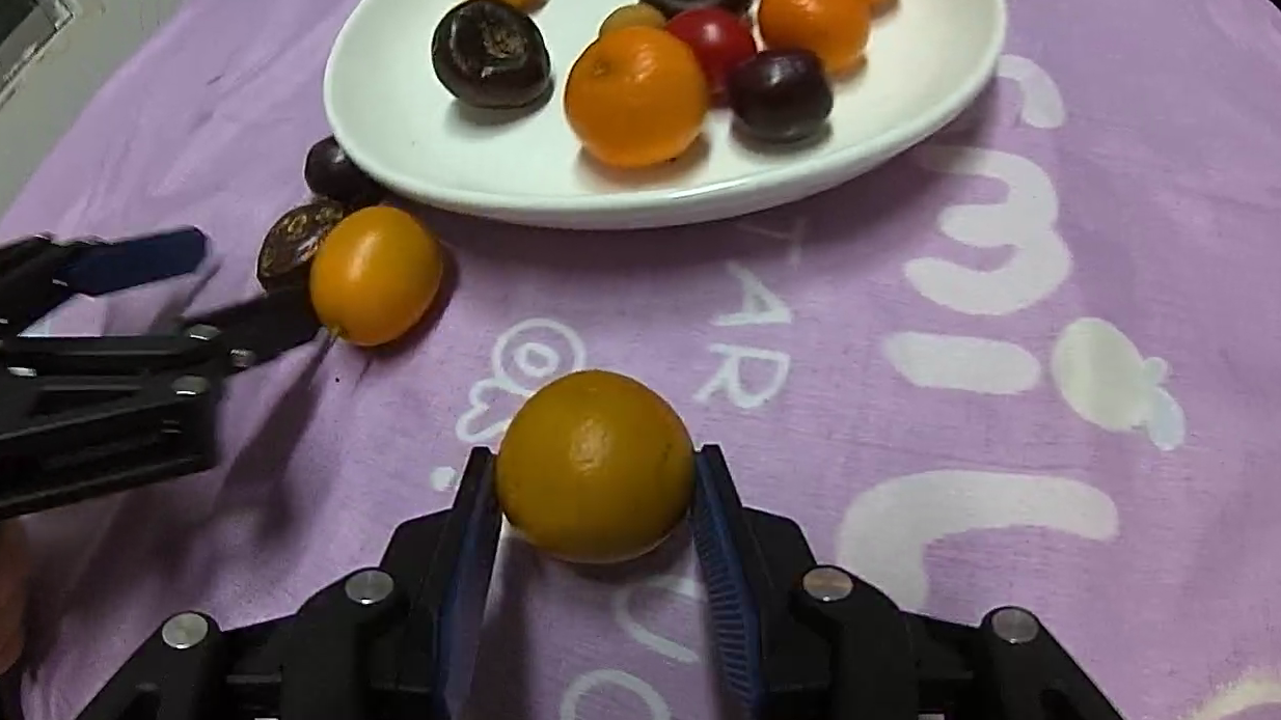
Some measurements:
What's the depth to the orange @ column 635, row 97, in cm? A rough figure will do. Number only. 16
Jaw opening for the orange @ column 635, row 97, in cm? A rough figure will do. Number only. 4
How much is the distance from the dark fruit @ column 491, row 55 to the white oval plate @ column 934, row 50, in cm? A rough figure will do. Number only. 15
